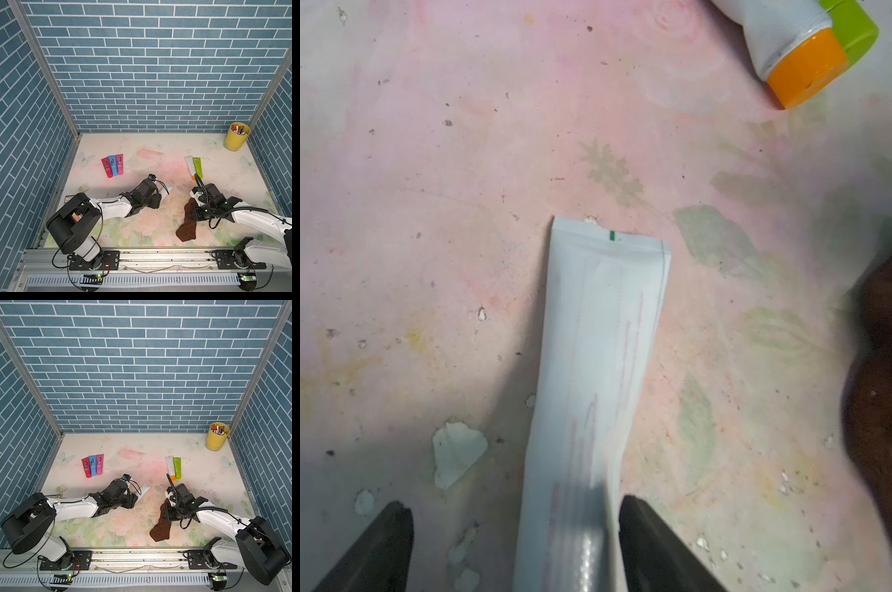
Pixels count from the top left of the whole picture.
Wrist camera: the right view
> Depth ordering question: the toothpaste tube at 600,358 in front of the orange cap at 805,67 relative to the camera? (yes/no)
Yes.
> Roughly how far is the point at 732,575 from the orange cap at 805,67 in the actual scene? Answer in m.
Best guess: 0.220 m.
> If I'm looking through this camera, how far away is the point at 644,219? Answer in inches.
Around 6.4 in.
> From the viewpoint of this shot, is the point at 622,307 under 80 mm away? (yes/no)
No.
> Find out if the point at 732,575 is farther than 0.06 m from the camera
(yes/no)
Yes.
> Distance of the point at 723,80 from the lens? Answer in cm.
Looks like 20.5 cm.
